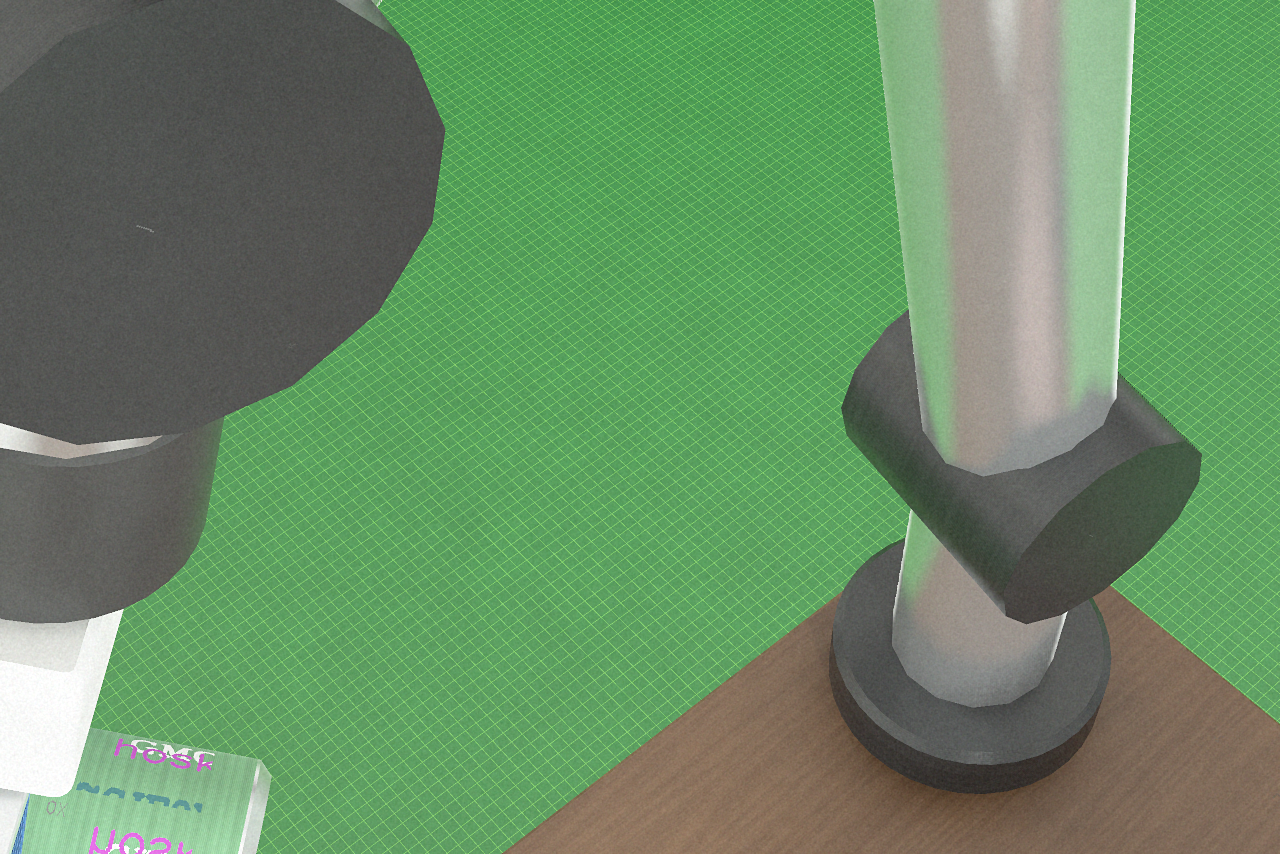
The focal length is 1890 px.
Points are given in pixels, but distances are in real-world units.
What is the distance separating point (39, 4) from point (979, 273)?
36.4 cm

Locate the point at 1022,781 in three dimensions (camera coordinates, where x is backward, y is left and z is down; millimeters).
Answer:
(-832, -168, 156)

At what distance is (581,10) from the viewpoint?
7.672 ft

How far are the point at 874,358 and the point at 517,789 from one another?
1030 millimetres

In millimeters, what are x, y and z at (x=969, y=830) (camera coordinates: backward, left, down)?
(-828, -145, 177)

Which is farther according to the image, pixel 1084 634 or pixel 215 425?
pixel 1084 634

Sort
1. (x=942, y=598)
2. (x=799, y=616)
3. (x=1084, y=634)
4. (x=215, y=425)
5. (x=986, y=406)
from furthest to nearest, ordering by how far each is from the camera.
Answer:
1. (x=799, y=616)
2. (x=1084, y=634)
3. (x=942, y=598)
4. (x=986, y=406)
5. (x=215, y=425)

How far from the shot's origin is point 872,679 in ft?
2.742

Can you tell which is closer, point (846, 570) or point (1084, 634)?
point (1084, 634)

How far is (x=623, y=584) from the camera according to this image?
1.811 metres

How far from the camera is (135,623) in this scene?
5.877 ft

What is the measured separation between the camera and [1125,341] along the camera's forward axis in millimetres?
1992

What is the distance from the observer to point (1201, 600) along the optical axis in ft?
5.875

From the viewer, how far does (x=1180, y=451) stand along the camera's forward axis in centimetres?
69.6

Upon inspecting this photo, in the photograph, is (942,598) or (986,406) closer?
(986,406)

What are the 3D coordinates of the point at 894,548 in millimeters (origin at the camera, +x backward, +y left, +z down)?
(-879, -118, 57)

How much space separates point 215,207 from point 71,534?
0.108 m

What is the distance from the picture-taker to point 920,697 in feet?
2.723

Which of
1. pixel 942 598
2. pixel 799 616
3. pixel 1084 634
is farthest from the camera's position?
pixel 799 616

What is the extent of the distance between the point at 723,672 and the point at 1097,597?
87.1 centimetres

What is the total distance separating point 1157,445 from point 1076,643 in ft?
0.618

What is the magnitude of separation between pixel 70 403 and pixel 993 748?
1.857 feet

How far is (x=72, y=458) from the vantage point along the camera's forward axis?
0.374 meters
